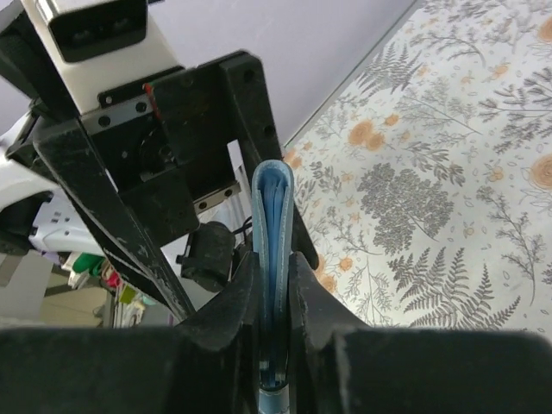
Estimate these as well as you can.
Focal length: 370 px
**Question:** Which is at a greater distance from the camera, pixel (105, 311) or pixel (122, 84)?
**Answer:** Pixel (105, 311).

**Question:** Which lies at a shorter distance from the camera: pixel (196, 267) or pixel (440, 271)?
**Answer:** Pixel (440, 271).

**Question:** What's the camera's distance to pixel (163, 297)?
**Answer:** 20.6 cm.

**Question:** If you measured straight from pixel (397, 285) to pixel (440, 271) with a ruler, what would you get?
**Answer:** 5.2 cm.

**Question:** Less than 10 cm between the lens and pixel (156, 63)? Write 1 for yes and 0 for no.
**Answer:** 0

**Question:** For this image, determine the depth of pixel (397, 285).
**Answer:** 42.4 cm.

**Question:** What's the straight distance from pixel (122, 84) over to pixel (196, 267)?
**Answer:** 33.8 cm.

